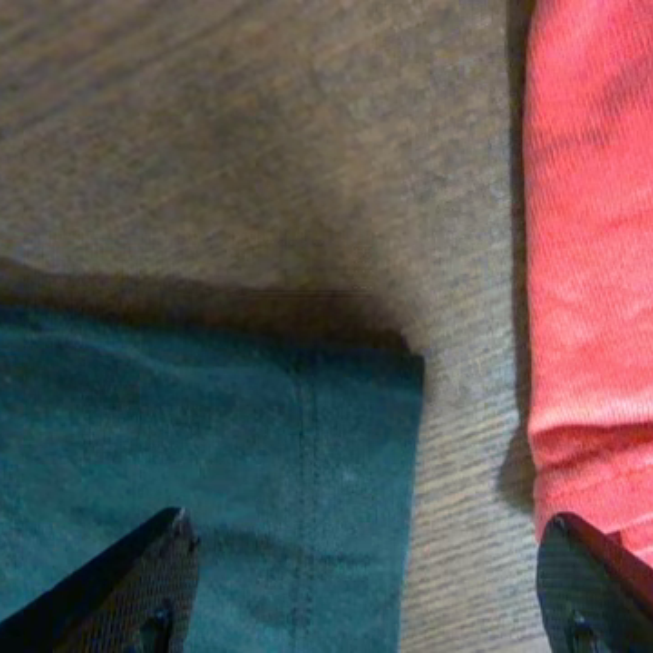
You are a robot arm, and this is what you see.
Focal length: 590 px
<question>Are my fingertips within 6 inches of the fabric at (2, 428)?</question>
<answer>Yes.</answer>
